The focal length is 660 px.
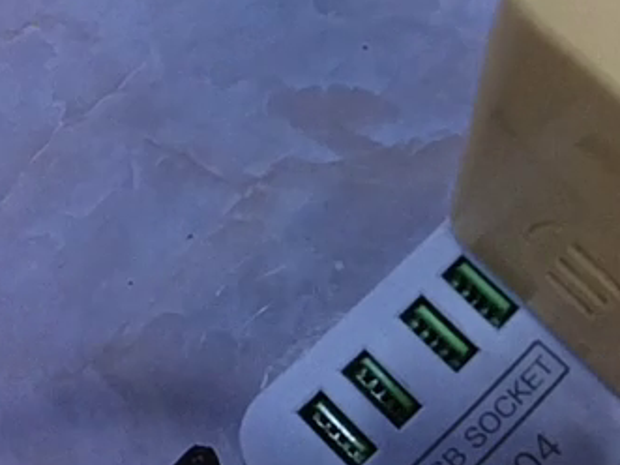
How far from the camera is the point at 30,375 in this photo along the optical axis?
139mm

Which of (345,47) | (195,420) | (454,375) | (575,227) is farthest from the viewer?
(345,47)

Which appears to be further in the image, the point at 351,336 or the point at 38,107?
the point at 38,107

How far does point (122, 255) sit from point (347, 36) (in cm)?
7.3

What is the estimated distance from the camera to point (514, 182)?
0.074m

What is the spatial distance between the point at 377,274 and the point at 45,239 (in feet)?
0.253

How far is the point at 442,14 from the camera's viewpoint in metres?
0.152

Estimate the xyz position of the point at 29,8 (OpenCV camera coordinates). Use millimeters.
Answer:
(-82, -60, 171)

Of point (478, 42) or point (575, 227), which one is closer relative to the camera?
point (575, 227)

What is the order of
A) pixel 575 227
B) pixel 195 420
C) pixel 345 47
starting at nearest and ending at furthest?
1. pixel 575 227
2. pixel 195 420
3. pixel 345 47

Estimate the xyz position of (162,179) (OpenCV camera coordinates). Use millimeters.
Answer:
(-34, -12, 149)

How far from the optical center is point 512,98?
6.0 cm

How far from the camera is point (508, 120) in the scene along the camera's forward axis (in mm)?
64

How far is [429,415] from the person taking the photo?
10.8 cm

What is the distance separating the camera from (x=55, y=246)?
0.483ft

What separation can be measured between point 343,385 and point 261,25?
0.298 feet

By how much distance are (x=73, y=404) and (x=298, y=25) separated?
10.2 cm

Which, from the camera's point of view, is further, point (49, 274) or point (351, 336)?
point (49, 274)

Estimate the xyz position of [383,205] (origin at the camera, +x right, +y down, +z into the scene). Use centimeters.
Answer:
(1.5, -0.6, 14.0)

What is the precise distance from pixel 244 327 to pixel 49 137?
0.069 m

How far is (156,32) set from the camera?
0.162 meters

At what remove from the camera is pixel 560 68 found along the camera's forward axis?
50 mm
